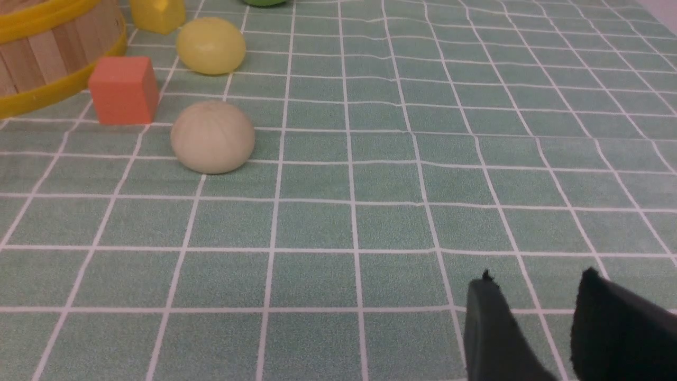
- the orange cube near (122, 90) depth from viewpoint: 13 in.
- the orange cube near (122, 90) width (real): 2 in.
